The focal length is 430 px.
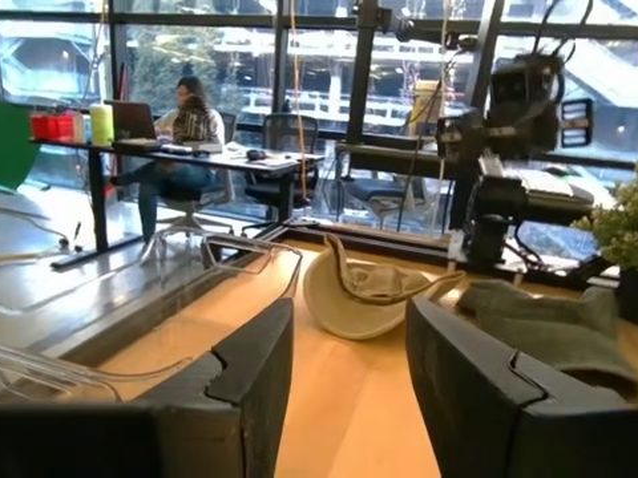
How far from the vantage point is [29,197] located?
12.875 feet

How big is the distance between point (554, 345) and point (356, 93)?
37.58 inches

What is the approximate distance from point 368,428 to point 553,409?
0.329 meters

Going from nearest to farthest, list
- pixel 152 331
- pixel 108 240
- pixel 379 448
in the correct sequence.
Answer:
pixel 379 448 < pixel 152 331 < pixel 108 240

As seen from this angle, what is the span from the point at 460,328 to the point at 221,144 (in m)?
2.742

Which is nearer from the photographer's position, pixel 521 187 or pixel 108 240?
pixel 521 187

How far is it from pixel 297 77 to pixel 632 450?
366.0 centimetres

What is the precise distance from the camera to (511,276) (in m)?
0.709

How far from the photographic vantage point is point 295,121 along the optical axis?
3441 millimetres

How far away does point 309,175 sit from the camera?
2486 mm

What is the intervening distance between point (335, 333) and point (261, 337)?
1.409ft

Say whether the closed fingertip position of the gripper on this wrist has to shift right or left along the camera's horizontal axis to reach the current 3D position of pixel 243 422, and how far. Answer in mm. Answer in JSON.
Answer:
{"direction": "left", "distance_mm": 19}

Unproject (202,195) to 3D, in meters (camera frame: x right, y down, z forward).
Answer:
(-0.818, -0.304, 3.019)

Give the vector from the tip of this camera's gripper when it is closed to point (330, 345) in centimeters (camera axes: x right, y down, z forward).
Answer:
(0.4, 9.9, 36.8)

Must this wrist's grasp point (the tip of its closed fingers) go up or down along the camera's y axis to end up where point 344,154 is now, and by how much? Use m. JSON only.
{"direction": "up", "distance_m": 0.268}

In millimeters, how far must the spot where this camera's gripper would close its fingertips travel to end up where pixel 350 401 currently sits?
308

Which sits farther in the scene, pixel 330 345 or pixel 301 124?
pixel 301 124

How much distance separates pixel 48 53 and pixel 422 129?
384.0 cm

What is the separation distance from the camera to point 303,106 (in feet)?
11.441

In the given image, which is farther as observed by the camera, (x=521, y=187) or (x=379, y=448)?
(x=521, y=187)

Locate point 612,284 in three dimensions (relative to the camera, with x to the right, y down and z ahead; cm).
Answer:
(46.8, 7.3, 68.6)

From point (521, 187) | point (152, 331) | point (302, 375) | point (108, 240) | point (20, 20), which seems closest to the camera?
point (302, 375)

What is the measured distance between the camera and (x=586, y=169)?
123.41 inches

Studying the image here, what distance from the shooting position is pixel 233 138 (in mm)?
3413

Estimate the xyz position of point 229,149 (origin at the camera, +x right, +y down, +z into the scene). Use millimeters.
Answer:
(-524, -523, 2508)

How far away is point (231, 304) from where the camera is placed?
0.553 meters

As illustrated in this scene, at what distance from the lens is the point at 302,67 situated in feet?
11.253
